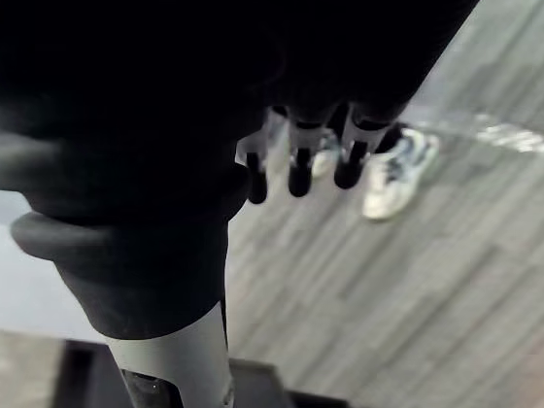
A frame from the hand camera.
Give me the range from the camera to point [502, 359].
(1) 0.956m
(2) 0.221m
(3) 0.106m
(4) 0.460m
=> 4
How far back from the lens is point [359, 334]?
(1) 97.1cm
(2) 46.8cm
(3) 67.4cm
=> 3
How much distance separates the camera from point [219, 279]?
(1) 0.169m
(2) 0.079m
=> 2
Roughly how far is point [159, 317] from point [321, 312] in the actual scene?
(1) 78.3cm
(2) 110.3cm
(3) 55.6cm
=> 1
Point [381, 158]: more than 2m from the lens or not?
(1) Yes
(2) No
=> 2
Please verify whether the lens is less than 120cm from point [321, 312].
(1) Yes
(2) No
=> 1
